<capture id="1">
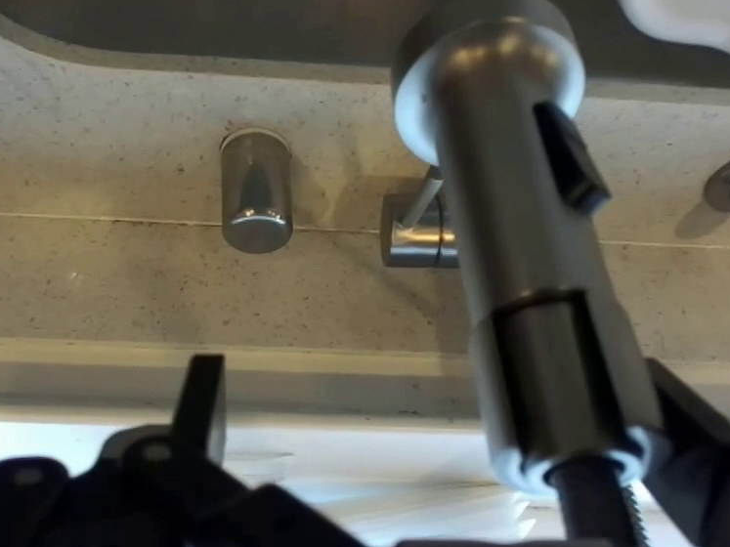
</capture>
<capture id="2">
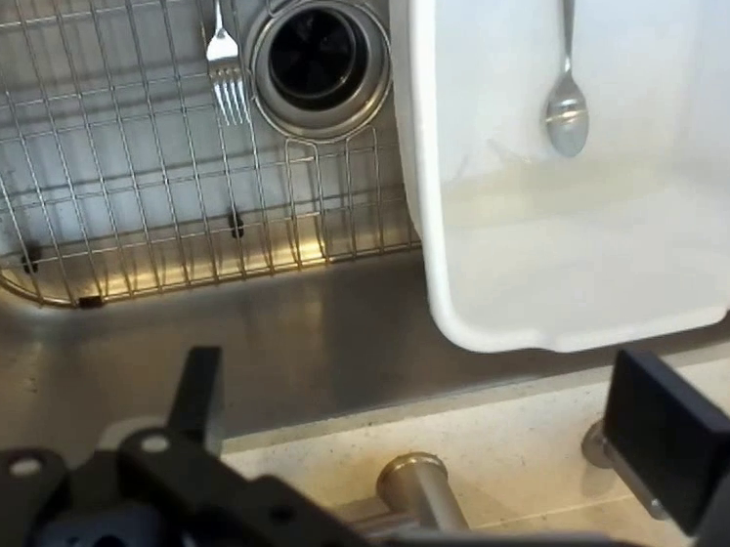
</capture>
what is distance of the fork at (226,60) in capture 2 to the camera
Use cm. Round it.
Somewhere near 58 cm.
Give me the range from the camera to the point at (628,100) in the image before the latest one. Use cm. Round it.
The camera is 45 cm from the point at (628,100) in the image before the latest one.
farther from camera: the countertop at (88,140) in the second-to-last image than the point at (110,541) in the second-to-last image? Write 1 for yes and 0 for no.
1
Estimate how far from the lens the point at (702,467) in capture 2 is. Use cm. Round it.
Close to 13 cm.
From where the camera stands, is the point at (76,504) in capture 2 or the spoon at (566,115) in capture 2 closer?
Should be the point at (76,504) in capture 2.
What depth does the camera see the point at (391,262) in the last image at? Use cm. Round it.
About 71 cm.
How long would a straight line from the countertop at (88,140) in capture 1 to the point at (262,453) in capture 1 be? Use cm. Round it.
Straight line: 22 cm.
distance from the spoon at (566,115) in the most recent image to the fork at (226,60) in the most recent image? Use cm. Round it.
It comes to 30 cm.
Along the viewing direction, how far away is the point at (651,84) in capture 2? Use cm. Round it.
The depth is 67 cm.
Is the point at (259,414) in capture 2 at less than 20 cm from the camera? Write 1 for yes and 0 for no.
0
